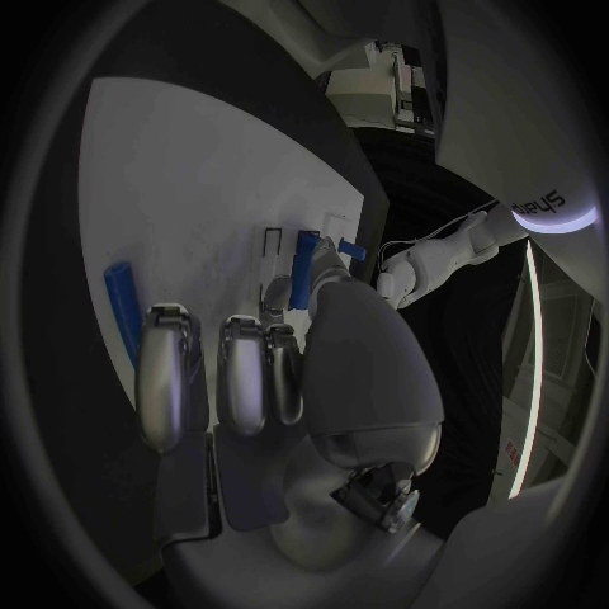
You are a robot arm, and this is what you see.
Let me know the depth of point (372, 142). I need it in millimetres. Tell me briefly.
In this image, the depth of point (372, 142) is roughly 951 millimetres.

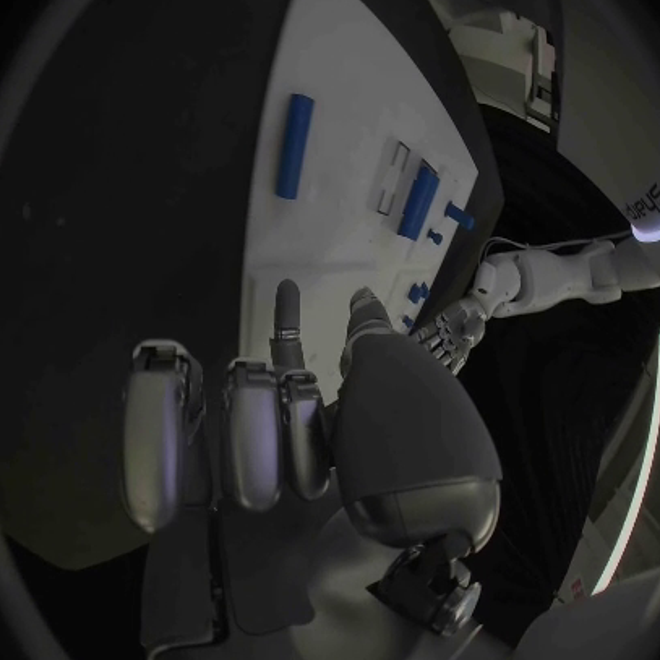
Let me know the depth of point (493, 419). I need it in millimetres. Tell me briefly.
In this image, the depth of point (493, 419) is roughly 766 millimetres.

